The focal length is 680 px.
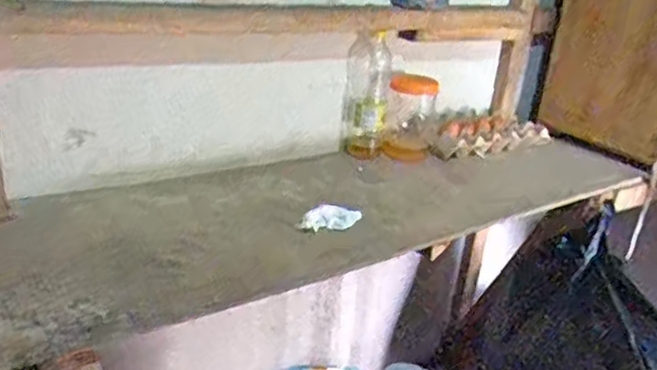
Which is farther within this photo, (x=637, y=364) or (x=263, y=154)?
(x=637, y=364)

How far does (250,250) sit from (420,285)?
3.211ft

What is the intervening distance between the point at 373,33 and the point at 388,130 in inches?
7.85

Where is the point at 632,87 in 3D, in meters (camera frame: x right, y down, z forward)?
(0.712, -0.229, 1.583)

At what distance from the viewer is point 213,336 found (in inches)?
57.01

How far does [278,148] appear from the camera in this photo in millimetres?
1328

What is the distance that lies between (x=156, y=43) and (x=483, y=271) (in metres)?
1.08

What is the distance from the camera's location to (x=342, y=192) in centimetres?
119.7

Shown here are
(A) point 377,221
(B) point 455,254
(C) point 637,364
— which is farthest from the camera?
(B) point 455,254

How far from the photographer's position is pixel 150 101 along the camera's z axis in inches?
47.08

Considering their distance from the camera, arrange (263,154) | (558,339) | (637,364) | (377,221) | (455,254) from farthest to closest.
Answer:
1. (455,254)
2. (558,339)
3. (637,364)
4. (263,154)
5. (377,221)

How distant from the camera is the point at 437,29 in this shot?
1.42m

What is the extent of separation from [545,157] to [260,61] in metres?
0.66

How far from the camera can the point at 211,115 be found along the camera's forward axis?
1236mm

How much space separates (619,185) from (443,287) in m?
0.63

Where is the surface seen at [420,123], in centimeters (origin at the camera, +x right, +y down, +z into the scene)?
(19.9, -13.2, 145.7)

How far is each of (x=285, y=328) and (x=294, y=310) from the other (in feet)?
0.14

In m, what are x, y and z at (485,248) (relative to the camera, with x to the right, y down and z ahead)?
(0.410, 0.165, 1.764)

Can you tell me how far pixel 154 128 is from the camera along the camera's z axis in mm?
1211

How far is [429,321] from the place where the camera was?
1973 millimetres

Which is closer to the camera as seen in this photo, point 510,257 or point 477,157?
point 477,157

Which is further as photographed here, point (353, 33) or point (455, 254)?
point (455, 254)

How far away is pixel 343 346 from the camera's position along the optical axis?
1638 millimetres
